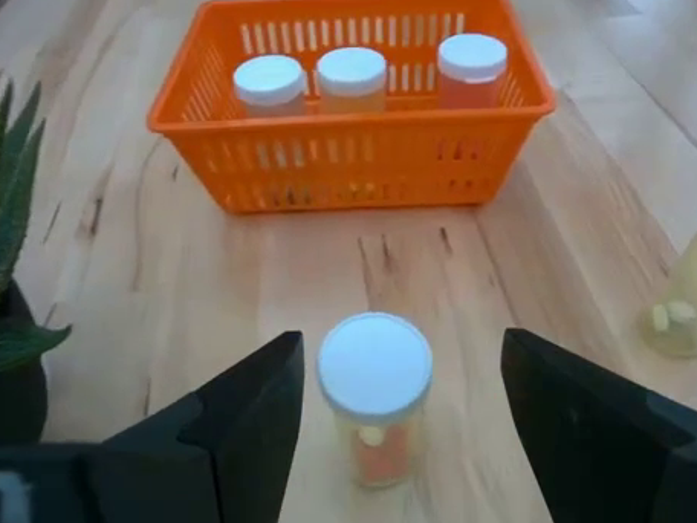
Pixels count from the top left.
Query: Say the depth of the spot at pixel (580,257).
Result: 0.203m.
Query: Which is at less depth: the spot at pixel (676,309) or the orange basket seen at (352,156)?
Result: The spot at pixel (676,309).
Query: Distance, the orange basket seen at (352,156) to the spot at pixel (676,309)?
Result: 0.127m.
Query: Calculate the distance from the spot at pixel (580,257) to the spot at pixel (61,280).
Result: 0.221m.
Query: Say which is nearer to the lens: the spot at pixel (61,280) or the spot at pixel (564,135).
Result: The spot at pixel (61,280).
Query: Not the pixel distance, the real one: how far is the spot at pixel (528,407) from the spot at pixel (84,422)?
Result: 0.152m.
